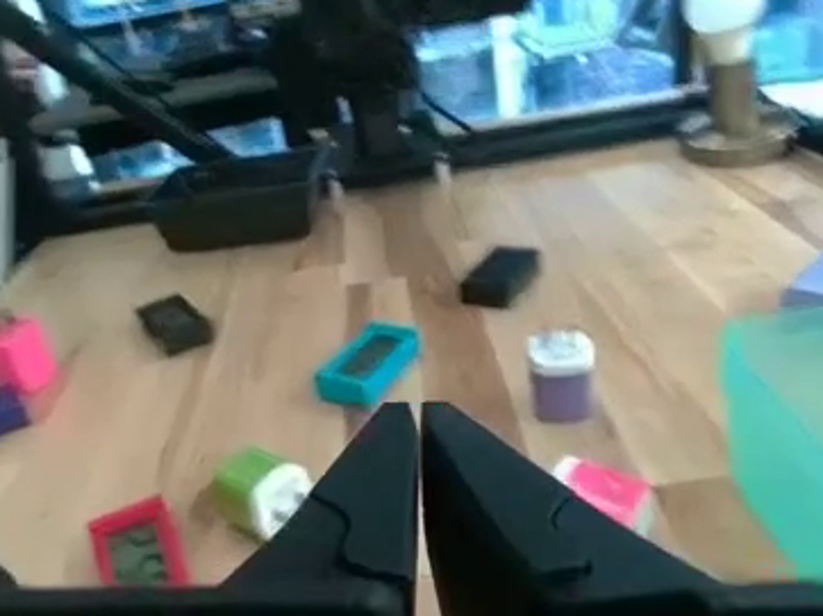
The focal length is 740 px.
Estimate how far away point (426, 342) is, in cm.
45.6
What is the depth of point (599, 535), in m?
0.066
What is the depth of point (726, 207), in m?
0.557
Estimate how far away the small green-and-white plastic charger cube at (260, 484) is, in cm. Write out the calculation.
True size ≈ 3.6 cm
Opposite edges: (231, 522), (281, 460)
Size in pixels = √((281 - 231)² + (522 - 460)²) = 80 px
Distance = focal length × true size / size in pixels = 740 × 3.6 / 80 = 33.3 cm
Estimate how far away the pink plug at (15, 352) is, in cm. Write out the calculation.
True size ≈ 5.5 cm
Opposite edges: (0, 315), (32, 393)
Size in pixels = √((32 - 0)² + (393 - 315)²) = 84 px
Distance = focal length × true size / size in pixels = 740 × 5.5 / 84 = 48.5 cm
